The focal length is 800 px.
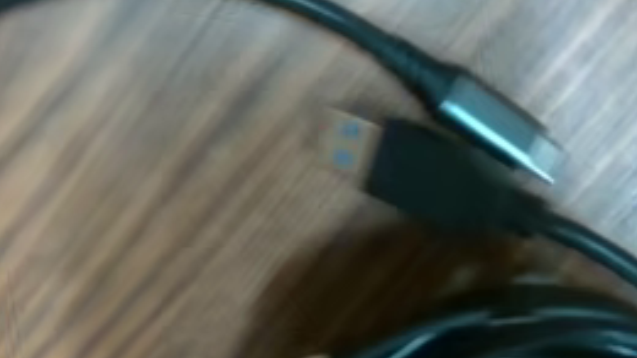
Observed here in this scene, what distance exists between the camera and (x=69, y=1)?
0.548ft

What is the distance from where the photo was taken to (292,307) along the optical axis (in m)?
0.176

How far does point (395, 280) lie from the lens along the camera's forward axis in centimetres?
17.3

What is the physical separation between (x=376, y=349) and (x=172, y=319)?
4.7 centimetres

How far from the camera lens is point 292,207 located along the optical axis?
0.564ft

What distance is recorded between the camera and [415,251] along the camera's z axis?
0.172 meters

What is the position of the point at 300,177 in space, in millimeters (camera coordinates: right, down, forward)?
(-4, 0, 171)

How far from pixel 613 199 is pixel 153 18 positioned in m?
0.104

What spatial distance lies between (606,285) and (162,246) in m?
0.097

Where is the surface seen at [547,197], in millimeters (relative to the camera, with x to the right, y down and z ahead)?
(48, 4, 168)

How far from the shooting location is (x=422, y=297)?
6.84 inches

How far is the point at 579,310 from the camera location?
163mm

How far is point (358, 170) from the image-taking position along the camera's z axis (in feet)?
0.556

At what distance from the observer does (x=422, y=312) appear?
174mm

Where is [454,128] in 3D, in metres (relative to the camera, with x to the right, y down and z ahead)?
(0.028, -0.010, 0.164)

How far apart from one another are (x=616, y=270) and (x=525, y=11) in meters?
0.057

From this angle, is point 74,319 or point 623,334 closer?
point 623,334

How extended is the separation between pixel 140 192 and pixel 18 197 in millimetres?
27

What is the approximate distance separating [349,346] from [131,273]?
0.168 feet
